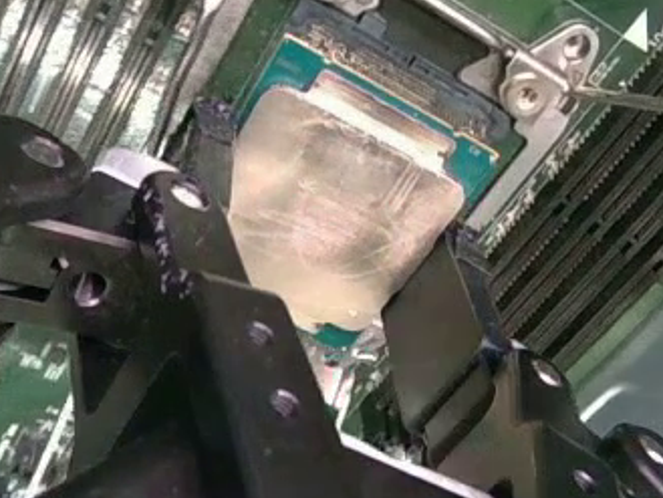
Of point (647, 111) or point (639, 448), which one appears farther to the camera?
point (647, 111)

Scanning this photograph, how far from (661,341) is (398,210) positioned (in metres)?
0.092

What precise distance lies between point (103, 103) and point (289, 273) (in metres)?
0.053

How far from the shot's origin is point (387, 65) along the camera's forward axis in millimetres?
160

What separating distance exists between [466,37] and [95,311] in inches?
3.76

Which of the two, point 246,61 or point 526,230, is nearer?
point 246,61

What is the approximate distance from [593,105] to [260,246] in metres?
0.079

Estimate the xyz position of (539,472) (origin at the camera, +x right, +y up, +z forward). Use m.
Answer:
(0.024, -0.026, 0.094)

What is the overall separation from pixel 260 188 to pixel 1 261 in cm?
5.4

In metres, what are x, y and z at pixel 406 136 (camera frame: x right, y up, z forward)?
(0.013, 0.020, 0.143)

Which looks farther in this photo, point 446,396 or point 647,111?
point 647,111

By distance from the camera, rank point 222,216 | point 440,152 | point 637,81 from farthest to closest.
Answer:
point 637,81
point 440,152
point 222,216

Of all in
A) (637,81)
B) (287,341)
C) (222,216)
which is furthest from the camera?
(637,81)

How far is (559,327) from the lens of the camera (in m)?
0.202

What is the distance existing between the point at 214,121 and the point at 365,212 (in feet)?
0.104

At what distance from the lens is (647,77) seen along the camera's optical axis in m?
0.170

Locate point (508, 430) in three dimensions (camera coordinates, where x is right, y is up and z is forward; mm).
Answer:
(23, -24, 107)

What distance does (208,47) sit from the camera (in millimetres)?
158

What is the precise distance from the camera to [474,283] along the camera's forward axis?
142 millimetres

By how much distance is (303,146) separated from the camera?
0.452 feet

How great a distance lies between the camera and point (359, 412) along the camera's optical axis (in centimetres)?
21.4

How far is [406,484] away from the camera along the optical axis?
0.088 meters

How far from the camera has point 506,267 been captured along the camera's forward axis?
191 millimetres
